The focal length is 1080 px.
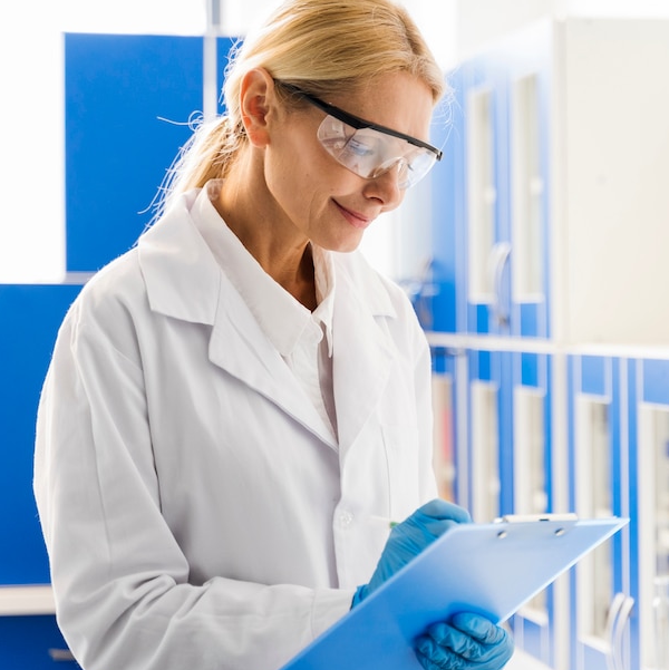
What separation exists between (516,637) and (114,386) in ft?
6.75

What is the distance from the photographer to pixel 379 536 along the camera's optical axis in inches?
51.1

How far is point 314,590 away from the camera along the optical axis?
1.13m

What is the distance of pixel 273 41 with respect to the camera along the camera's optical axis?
1264 mm

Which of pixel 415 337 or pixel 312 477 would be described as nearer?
pixel 312 477

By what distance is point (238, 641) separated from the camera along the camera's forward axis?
1.11m

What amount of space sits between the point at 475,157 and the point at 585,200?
0.56 metres

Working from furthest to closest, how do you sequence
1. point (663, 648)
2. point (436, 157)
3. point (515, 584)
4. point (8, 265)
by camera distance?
1. point (8, 265)
2. point (663, 648)
3. point (436, 157)
4. point (515, 584)

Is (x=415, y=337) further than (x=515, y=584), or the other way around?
(x=415, y=337)

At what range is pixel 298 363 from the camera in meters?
1.34

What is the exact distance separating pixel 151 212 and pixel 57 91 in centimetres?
124

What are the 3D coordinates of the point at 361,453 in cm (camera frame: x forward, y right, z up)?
(129, 3, -14)

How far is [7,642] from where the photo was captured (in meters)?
2.16

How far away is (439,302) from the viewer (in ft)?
11.3

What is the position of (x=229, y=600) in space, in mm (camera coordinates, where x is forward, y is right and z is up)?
(1124, -109, -276)

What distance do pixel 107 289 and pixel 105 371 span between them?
98 millimetres

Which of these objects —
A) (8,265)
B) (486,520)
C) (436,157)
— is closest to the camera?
(436,157)

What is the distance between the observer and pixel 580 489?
8.50 ft

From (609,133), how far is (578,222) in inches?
9.3

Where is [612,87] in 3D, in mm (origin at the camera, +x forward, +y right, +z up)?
(2700, 694, 618)

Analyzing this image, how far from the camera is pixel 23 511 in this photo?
2.24 meters

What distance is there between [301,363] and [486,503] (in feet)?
6.41

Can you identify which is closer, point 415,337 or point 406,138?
point 406,138
